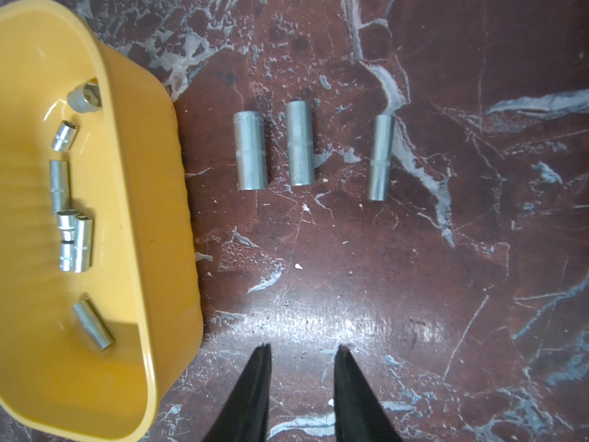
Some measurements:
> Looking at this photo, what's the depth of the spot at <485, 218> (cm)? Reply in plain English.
The estimated depth of the spot at <485, 218> from the camera is 14.5 cm.
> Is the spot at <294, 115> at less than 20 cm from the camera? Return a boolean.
True
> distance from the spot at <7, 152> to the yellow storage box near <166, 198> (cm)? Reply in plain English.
Taking depth into account, the spot at <7, 152> and the yellow storage box near <166, 198> are 16.0 cm apart.
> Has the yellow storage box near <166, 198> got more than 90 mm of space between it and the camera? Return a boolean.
True
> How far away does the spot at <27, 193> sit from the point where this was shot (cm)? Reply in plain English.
From the viewpoint of this photo, the spot at <27, 193> is 21.8 cm away.
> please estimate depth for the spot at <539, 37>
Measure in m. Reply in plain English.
The spot at <539, 37> has a depth from the camera of 0.126 m.
